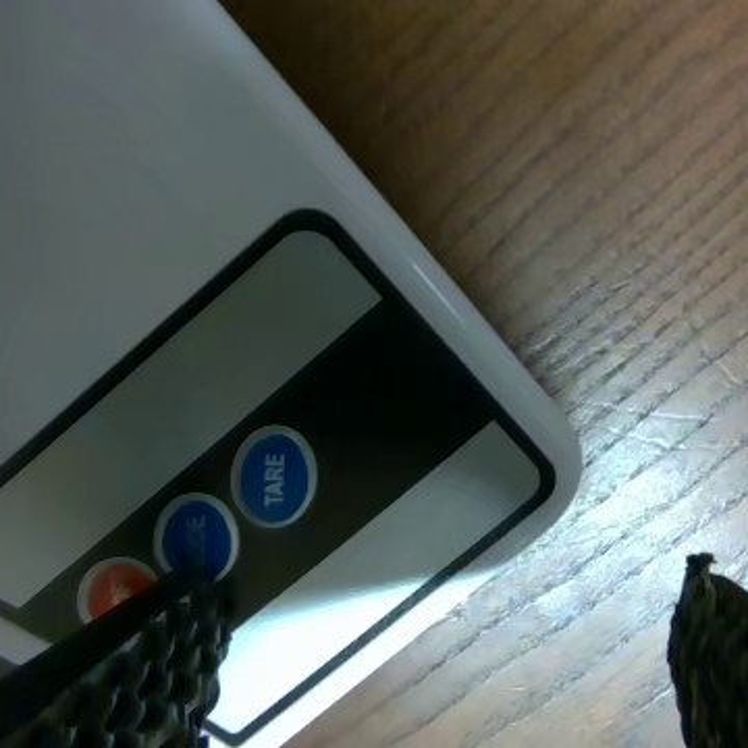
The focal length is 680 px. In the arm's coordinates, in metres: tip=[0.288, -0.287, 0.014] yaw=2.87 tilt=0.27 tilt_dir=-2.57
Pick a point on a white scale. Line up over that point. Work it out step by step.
White scale: at (138, 339)
Going straight down, the gripper lands at: (439, 587)
Gap right in the image ≈ -0.036 m
Gap up in the image ≈ 0.041 m
Image right, in the arm's axes = (cos(yaw), sin(yaw)) = (cos(2.87), sin(2.87)) = (-0.963, 0.268)
Image up, in the arm's axes = (-sin(yaw), cos(yaw)) = (-0.268, -0.963)
Move = gap right × image right + gap up × image up = -0.036 × (-0.963, 0.268) + 0.041 × (-0.268, -0.963) = (0.024, -0.049) m
Target = tip + move = (0.288, -0.287) + (0.024, -0.049) = (0.312, -0.336) m
Length of the move = √(0.024² + (-0.049)²) = 0.055 m
Lined up before the move (within 0.02 m)? 0.055 ≥ 0.02, so no
